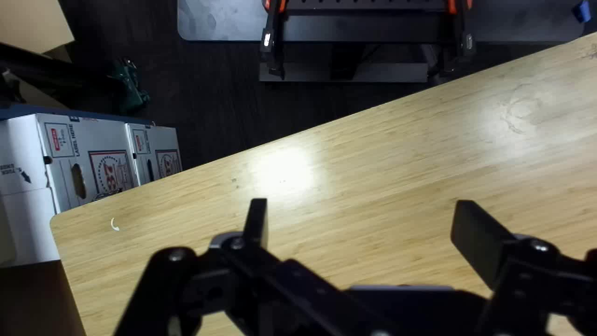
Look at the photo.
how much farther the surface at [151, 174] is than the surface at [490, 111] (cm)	59.3
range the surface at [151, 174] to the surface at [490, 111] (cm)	101.9
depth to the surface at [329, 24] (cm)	52.9
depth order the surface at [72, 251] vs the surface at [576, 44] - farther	surface at [72, 251]
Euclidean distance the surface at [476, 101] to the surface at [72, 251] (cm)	79.2
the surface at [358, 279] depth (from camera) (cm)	61.4
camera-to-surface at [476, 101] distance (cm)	57.4
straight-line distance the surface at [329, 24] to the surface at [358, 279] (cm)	43.5
